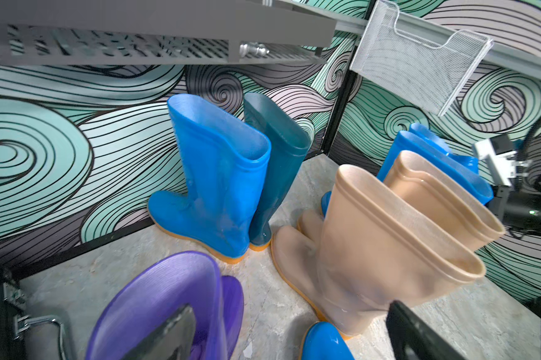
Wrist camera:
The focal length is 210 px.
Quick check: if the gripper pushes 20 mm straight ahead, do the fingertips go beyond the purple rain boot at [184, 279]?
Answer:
no
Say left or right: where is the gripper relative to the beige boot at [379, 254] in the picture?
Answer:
left
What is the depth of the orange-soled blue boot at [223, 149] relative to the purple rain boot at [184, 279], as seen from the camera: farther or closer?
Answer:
farther
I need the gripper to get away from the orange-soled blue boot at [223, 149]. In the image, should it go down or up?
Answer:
down
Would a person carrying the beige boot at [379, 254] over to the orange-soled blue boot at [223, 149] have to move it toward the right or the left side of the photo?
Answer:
left
